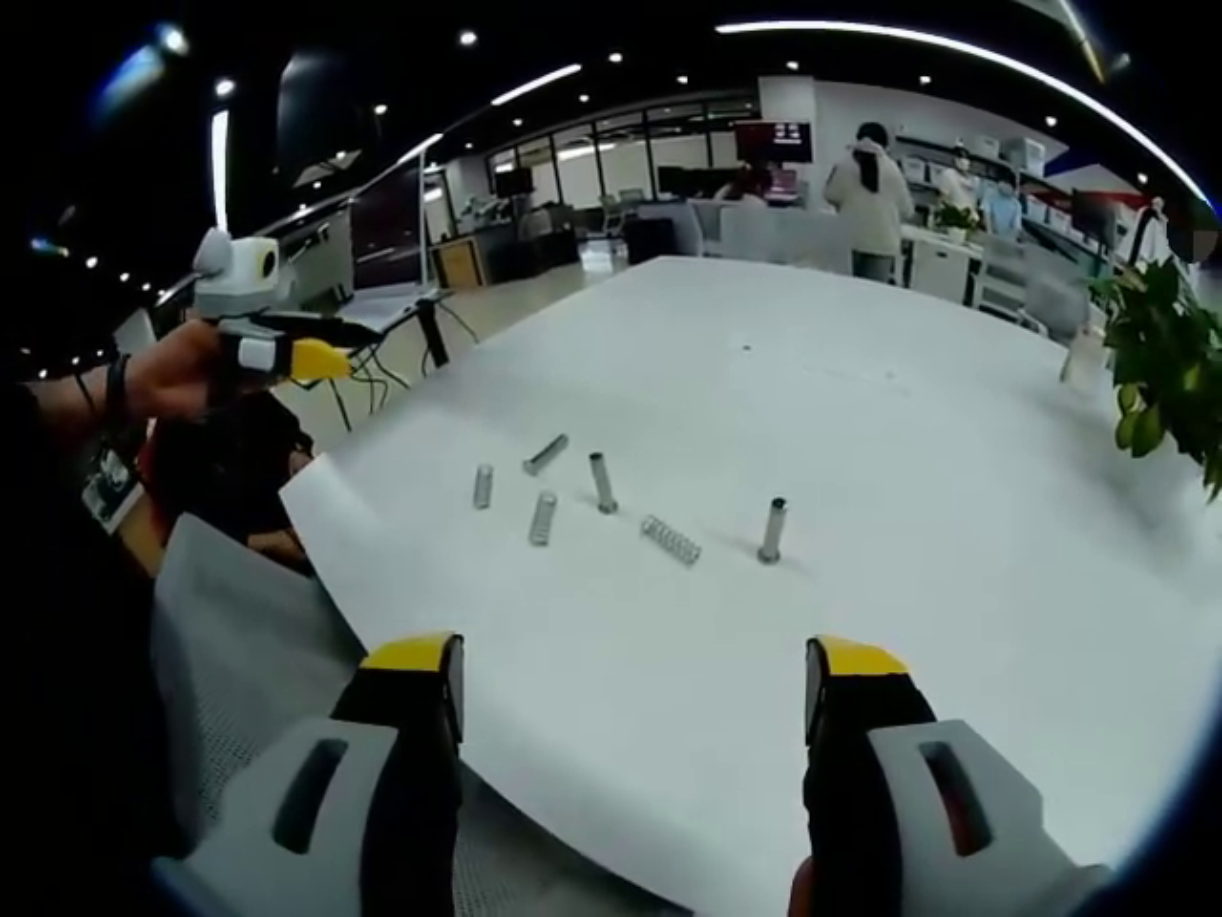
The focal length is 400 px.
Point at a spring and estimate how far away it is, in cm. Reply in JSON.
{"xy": [655, 530], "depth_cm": 31.4}
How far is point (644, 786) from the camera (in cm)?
17.6
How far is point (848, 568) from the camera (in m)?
0.266
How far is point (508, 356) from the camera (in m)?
0.659
